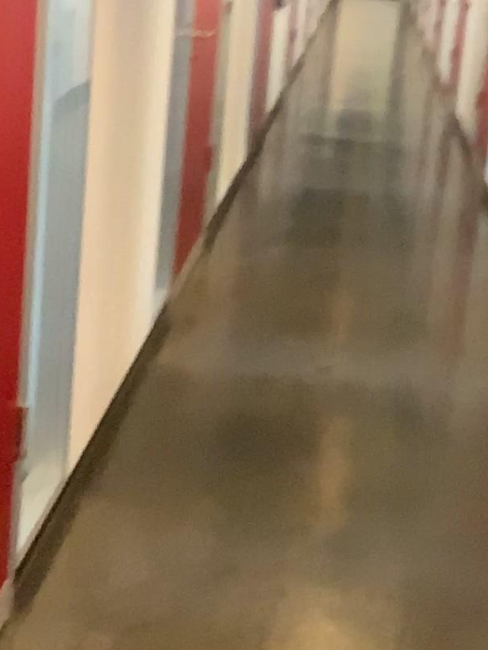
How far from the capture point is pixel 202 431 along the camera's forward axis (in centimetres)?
389

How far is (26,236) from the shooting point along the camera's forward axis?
2.60 m

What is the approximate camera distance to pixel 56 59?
8.50ft

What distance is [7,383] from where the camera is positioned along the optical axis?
2541 mm

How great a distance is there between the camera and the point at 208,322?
16.0 feet

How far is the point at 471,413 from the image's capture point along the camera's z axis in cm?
422

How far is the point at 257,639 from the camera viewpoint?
286 centimetres

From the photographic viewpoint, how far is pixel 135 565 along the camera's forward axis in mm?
3120

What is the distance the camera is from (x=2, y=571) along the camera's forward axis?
265 centimetres
